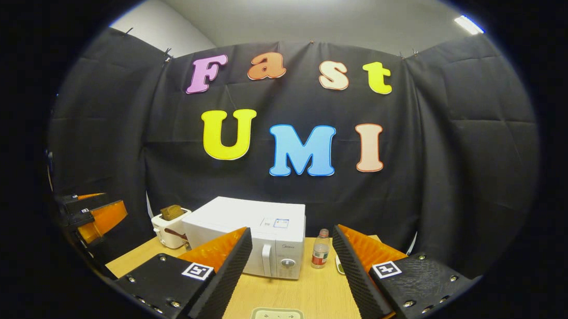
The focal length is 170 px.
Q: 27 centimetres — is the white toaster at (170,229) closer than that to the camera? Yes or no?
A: No
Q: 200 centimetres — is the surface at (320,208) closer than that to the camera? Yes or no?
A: Yes
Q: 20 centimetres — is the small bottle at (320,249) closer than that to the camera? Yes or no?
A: No
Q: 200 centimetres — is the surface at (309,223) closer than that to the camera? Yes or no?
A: Yes
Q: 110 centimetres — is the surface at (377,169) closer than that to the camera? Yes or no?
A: Yes
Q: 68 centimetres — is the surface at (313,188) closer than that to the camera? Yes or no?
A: No
